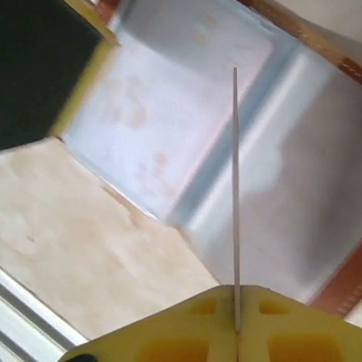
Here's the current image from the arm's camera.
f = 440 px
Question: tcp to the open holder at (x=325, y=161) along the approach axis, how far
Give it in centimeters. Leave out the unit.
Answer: 6.6

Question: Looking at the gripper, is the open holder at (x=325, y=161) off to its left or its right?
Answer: right

